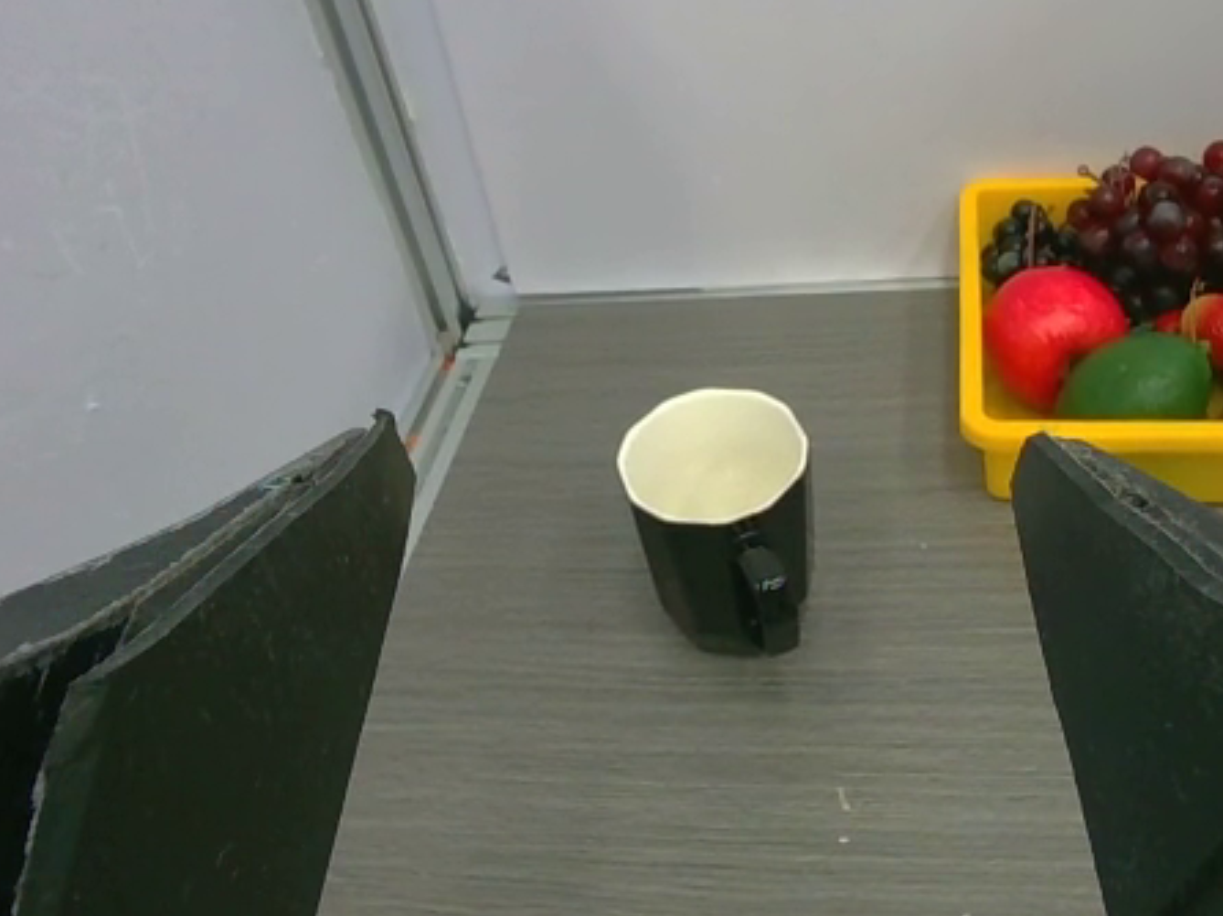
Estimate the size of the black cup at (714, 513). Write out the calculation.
Real size ≈ 12.1 cm
Opposite edges: (714, 390), (714, 651)
Size in the image = 651 - 390 = 261 px
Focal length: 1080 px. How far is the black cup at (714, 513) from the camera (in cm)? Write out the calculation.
Depth = focal length × real size / size in the image = 1080 × 12.1 / 261 = 50.1 cm
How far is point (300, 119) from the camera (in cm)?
63.3
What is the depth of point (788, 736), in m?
0.474
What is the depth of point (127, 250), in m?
0.495
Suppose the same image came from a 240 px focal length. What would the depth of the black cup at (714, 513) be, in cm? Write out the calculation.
Depth = focal length × real size / size in the image = 240 × 12.1 / 261 = 11.1 cm
